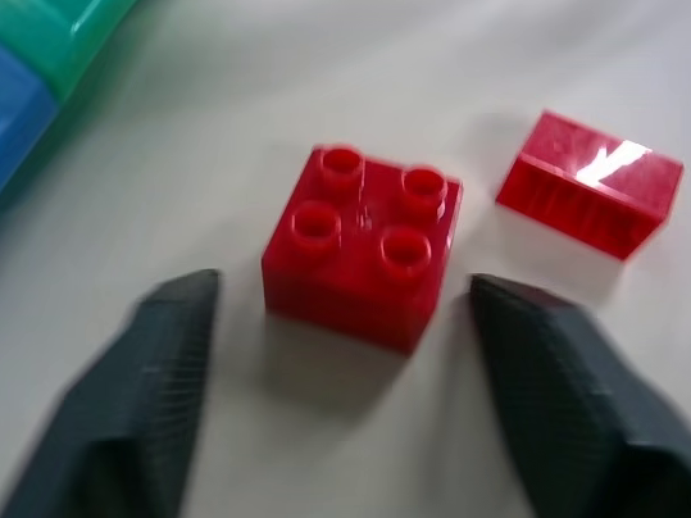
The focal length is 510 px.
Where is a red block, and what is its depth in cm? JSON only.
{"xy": [357, 253], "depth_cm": 9.4}
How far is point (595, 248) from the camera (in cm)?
11.7
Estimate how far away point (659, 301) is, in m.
0.112
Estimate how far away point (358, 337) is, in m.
0.105
